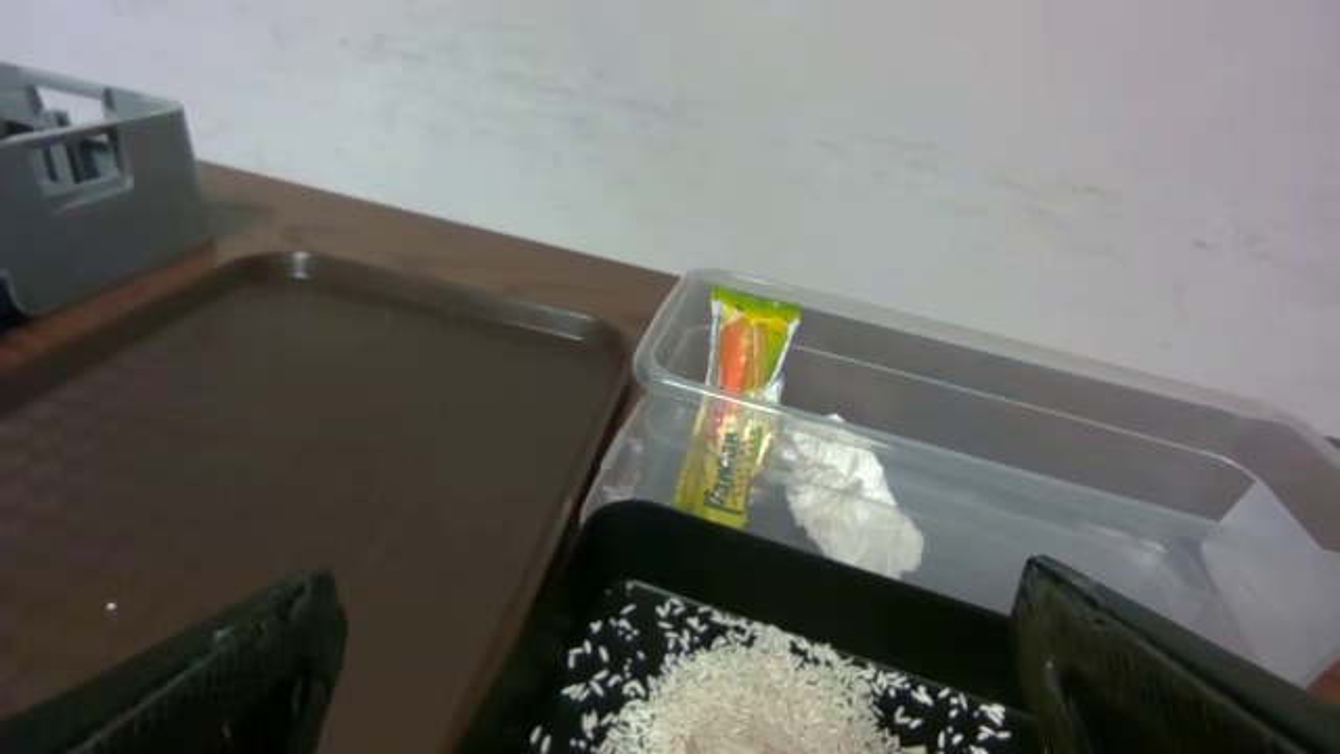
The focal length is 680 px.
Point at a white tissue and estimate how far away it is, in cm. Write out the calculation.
Position in the image: (844, 505)
Opposite edges: (802, 525), (885, 476)
Size in pixels = sqrt((885 - 802)^2 + (525 - 476)^2) = 96 px
Real size: about 4.6 cm
Depth = focal length * real size / size in pixels = 680 * 4.6 / 96 = 32.6 cm
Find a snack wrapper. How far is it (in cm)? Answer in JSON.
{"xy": [756, 321], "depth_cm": 35.0}
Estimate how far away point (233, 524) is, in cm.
30.1
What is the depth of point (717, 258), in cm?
60.0
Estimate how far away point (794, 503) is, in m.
0.328
